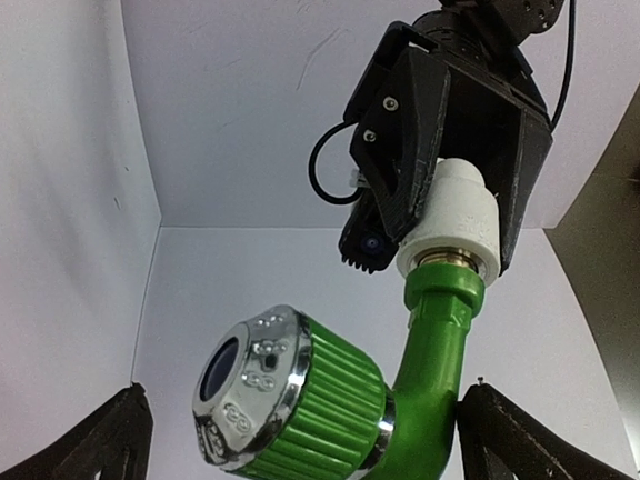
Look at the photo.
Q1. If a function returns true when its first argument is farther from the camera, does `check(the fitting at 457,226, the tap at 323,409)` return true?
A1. yes

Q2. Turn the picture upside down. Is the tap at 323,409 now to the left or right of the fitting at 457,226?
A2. right

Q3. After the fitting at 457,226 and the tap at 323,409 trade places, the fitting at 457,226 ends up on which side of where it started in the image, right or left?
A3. left

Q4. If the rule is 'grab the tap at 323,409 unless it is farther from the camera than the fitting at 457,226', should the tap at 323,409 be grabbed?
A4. yes

